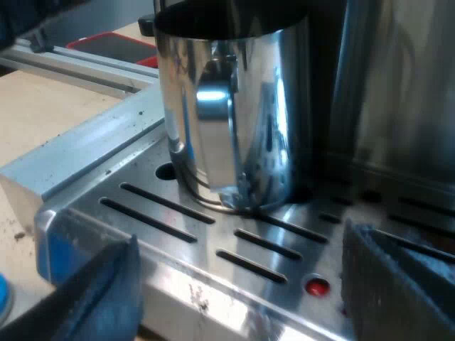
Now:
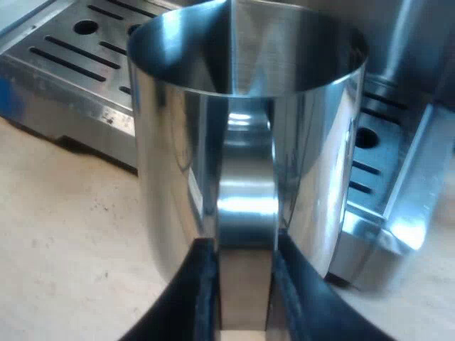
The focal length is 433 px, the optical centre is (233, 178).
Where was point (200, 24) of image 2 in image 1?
out of view
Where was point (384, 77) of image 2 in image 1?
out of view
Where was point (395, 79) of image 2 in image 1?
out of view
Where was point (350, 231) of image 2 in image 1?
out of view
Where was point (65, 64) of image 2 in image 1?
[142, 218]
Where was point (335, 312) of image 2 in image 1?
on the gripper
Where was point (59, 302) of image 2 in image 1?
out of view
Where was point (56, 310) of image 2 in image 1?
out of view
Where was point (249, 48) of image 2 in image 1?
out of view
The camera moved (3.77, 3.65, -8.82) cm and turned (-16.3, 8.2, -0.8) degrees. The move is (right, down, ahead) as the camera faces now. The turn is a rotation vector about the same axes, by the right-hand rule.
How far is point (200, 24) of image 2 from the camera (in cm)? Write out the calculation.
In image 1: out of view, so can't triangulate
Depth ≈ 15.1 cm
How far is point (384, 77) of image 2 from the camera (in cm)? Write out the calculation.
In image 1: out of view, so can't triangulate
Depth ≈ 30.6 cm
